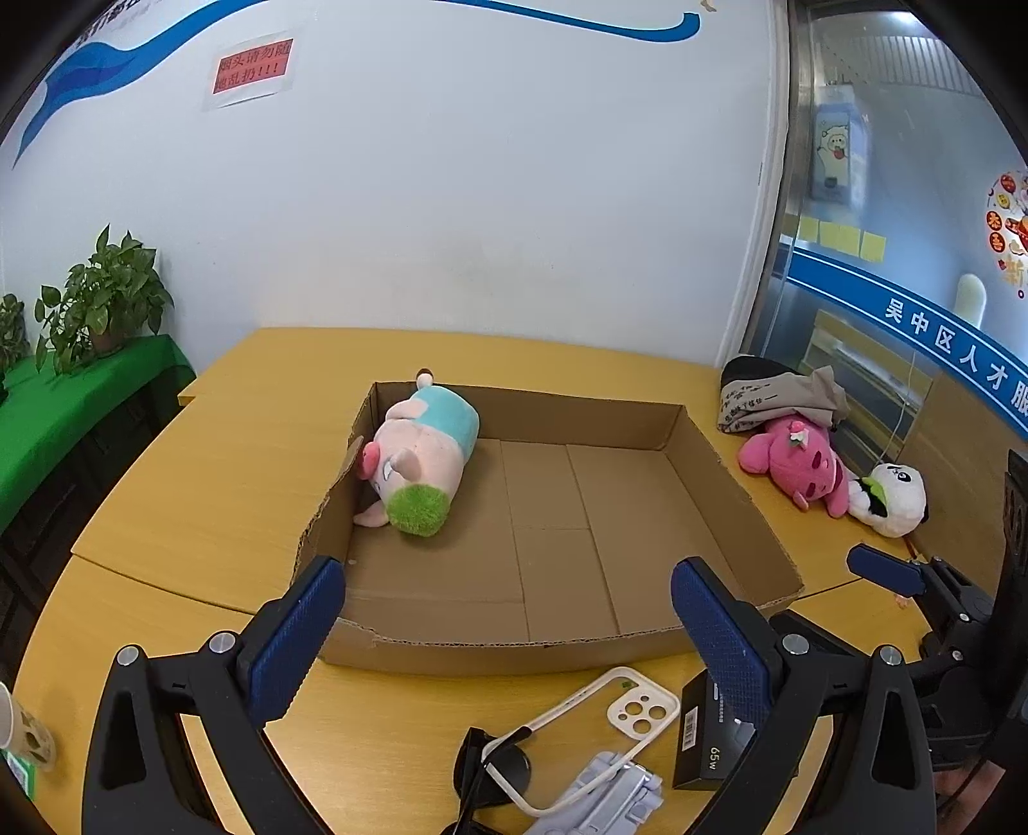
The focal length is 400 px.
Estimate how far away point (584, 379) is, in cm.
81.7
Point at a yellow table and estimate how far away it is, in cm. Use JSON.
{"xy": [212, 489], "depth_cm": 39.6}
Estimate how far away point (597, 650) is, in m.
0.257
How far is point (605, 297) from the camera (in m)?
0.966
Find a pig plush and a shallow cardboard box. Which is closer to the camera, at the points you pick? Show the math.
Pig plush: pixel (421, 460), depth: about 35.2 cm
Shallow cardboard box: pixel (733, 489), depth: about 42.2 cm
Comparison: 35.2 < 42.2
Closer to the camera: pig plush
